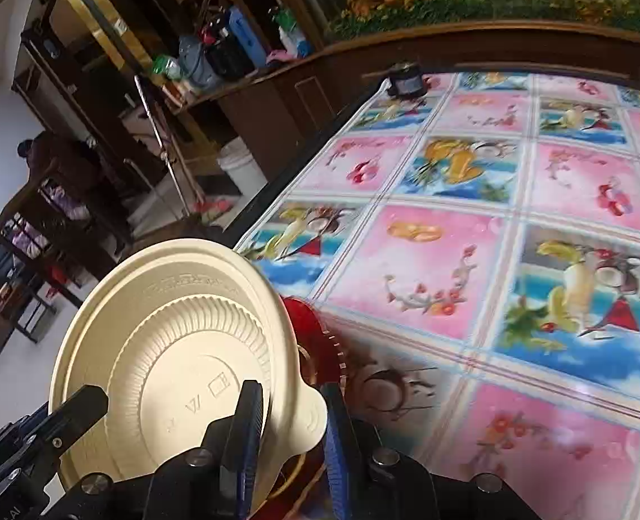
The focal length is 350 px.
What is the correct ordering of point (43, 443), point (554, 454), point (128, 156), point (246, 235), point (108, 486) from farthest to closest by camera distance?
point (128, 156) > point (246, 235) > point (554, 454) > point (43, 443) > point (108, 486)

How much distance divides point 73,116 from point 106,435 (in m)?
4.707

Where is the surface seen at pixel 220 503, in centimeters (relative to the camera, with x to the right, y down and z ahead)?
(-2.2, 5.5, 6.2)

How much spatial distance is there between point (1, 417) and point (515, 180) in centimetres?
347.3

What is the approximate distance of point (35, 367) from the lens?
199.4 centimetres

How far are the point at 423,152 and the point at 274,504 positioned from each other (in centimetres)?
39.5

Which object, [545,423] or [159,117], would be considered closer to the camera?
[545,423]

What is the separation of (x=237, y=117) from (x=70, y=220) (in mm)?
991

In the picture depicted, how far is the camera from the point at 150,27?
5.285ft

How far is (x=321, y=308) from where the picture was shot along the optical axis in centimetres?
29.4

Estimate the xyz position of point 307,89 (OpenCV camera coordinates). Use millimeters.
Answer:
(-41, -777, 1441)

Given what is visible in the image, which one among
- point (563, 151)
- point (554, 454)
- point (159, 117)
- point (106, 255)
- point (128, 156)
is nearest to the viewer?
point (554, 454)

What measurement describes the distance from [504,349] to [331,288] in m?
0.156

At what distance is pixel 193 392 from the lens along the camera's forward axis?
0.161 metres

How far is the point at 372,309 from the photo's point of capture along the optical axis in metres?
0.272

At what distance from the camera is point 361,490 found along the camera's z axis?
0.067 metres

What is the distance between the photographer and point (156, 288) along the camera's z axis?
170mm

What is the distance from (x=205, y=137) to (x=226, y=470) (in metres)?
2.273

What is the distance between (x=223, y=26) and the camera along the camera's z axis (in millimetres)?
1481

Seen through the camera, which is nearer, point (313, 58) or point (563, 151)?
point (563, 151)

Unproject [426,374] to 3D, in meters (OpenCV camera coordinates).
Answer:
(0.073, 0.075, 0.216)

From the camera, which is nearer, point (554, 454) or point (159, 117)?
point (554, 454)

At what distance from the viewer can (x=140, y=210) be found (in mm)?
3174
